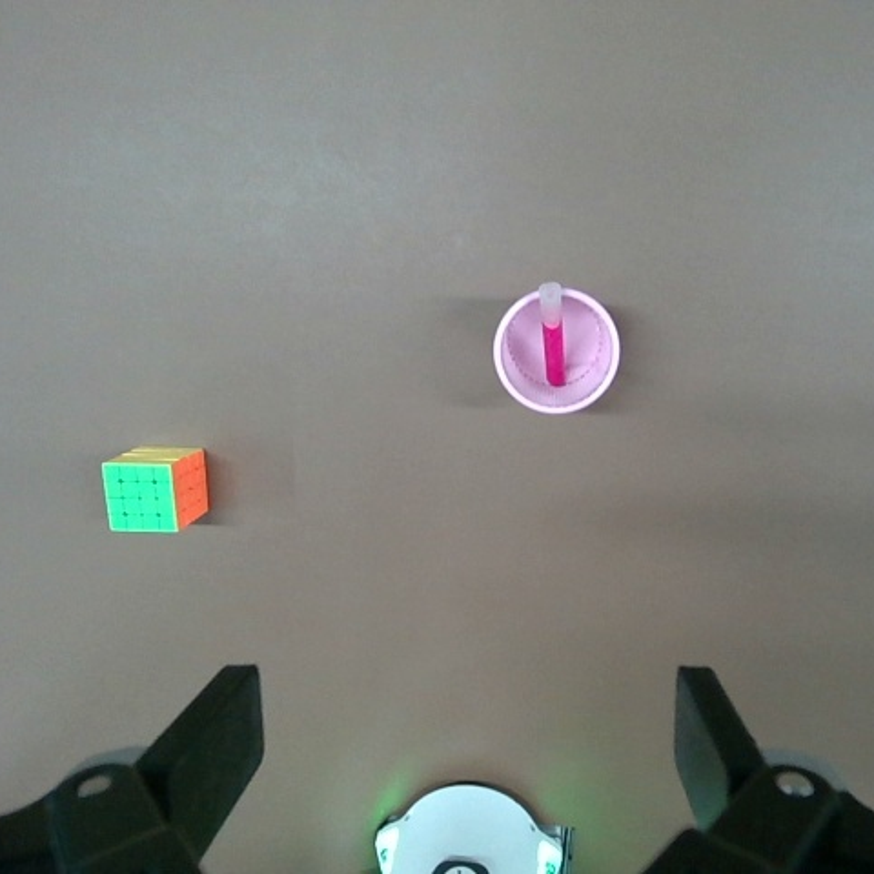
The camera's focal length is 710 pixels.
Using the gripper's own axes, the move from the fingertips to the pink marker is 4cm right, 14cm up and 34cm forward.
